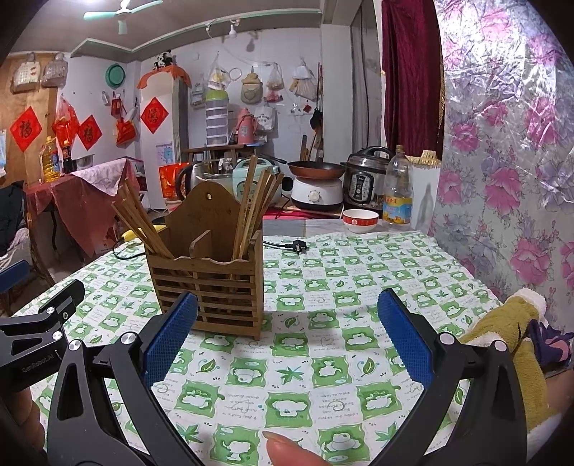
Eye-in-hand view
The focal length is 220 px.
I need to know if the spot at (269, 111) is closer than 3m to the camera. Reply YES or NO.
YES.
The spot at (443, 119) and the spot at (190, 157): which of them is farther from the lens?
spot at (190, 157)
What's the depth to the spot at (473, 200) (metres)? No need to be exact.
0.43
I want the one farther from the camera, the spot at (467, 191) or the spot at (402, 97).
spot at (402, 97)
Now find how far the spot at (473, 200) is from the spot at (179, 132). (Unit: metres) No need to be exact.
2.66
Let me know the depth of the spot at (179, 132). (Unit: metres) No need to be exact.
2.15
Please determine how far apart the spot at (443, 119) and the spot at (467, 191) are. (Unit: metres) No need to be exact.
0.24
